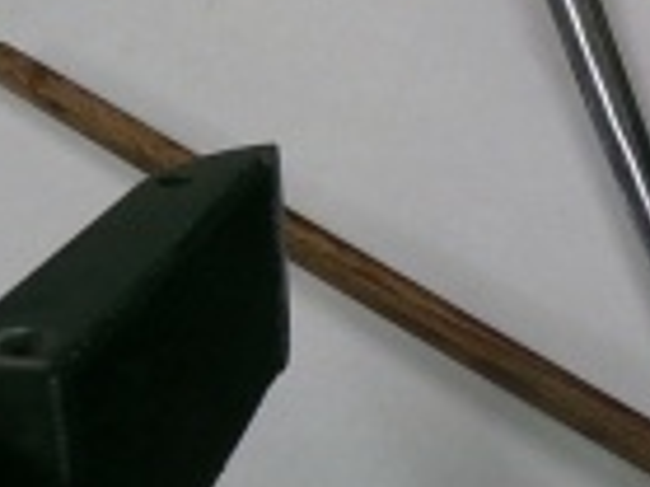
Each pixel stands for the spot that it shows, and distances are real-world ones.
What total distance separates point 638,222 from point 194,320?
85 mm

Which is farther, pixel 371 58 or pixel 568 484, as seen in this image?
pixel 371 58

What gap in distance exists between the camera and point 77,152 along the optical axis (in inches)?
7.52

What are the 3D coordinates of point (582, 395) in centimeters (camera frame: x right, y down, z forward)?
(3.4, 2.1, 13.5)

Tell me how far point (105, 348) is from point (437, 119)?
0.108 meters

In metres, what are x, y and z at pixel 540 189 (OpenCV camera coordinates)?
(0.033, -0.008, 0.158)

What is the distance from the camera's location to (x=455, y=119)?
171mm

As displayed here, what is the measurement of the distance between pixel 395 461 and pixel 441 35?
3.12 inches

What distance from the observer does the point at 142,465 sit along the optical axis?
0.078 meters

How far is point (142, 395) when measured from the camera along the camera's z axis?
0.077 m

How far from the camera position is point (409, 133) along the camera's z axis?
0.172m

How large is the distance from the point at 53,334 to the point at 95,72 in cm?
13.8

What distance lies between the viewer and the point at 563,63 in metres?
0.171

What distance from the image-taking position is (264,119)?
0.183 metres

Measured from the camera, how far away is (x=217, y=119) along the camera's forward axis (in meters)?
0.186

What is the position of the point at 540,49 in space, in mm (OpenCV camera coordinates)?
(37, -34, 174)

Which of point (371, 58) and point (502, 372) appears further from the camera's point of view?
point (371, 58)

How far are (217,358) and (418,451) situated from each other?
0.059 meters

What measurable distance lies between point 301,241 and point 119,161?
4.2 centimetres

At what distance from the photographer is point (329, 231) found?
165mm
